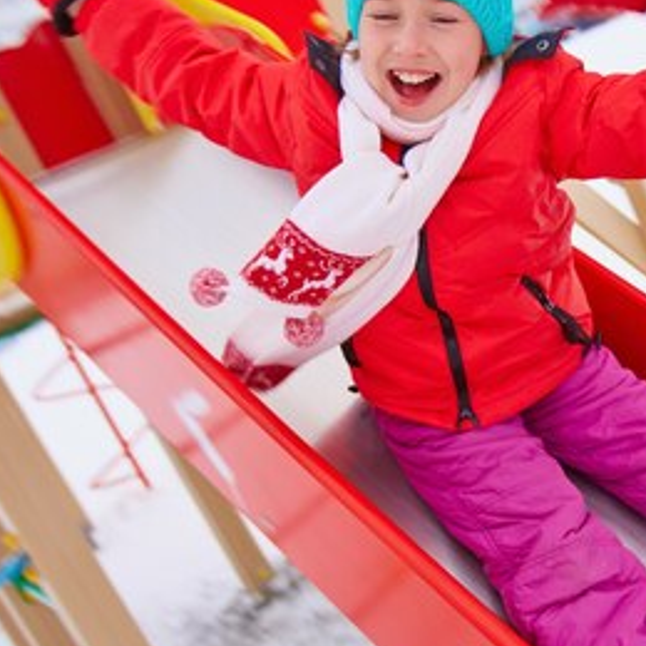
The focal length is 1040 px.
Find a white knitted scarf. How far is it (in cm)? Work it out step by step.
Position in the image: (346, 232)
Endpoints: (237, 373), (493, 63)
Apparent size = sqrt((493 - 237)^2 + (373 - 63)^2) = 402 px
True size: about 43.2 cm
Distance from the camera = focal length * true size / apparent size = 1040 * 43.2 / 402 = 111.8 cm
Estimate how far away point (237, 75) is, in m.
1.247
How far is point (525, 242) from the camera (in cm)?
115.8
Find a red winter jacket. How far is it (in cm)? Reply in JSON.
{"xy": [505, 182], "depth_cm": 112.6}
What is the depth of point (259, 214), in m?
1.580
